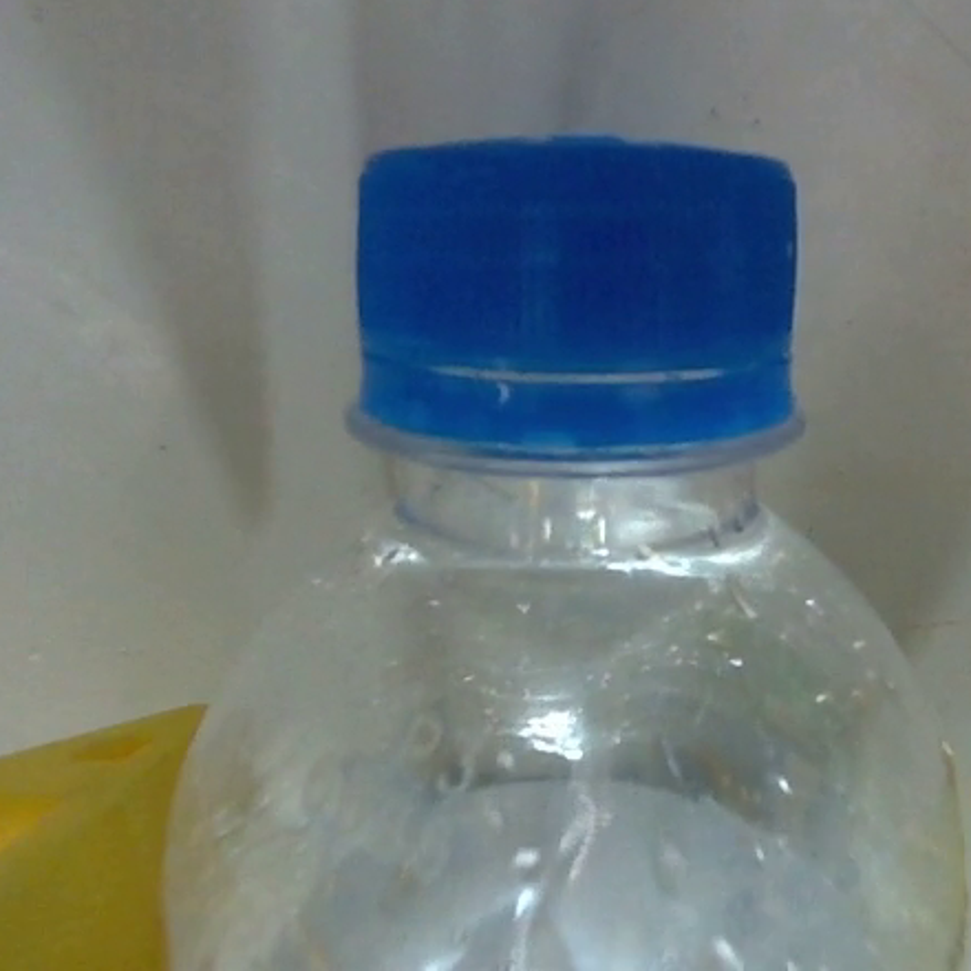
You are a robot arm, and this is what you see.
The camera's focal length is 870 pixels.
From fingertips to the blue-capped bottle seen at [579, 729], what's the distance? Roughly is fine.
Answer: 3 centimeters
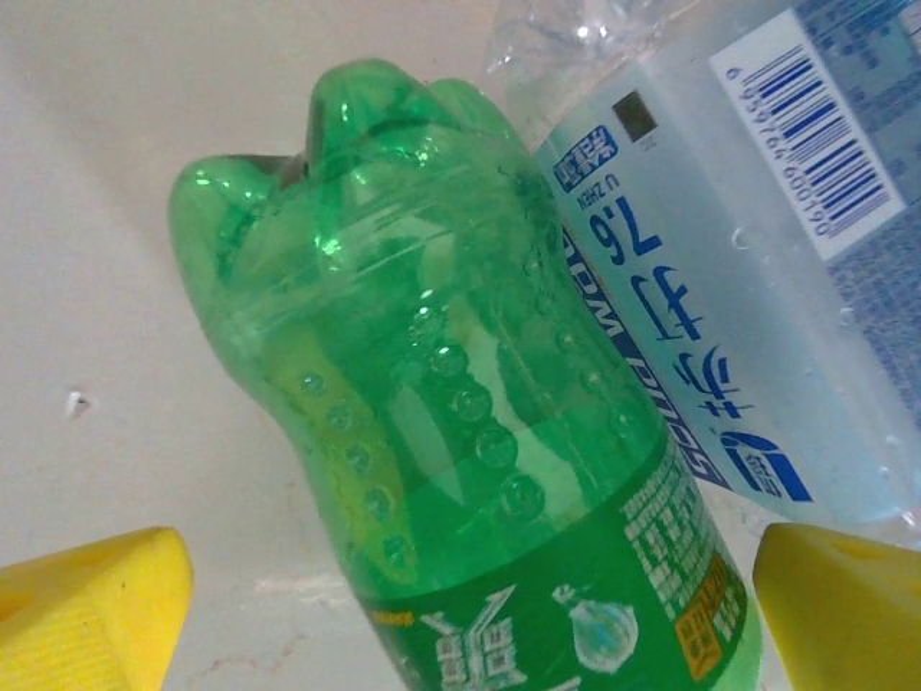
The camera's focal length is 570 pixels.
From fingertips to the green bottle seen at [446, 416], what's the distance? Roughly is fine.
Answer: 3 centimeters
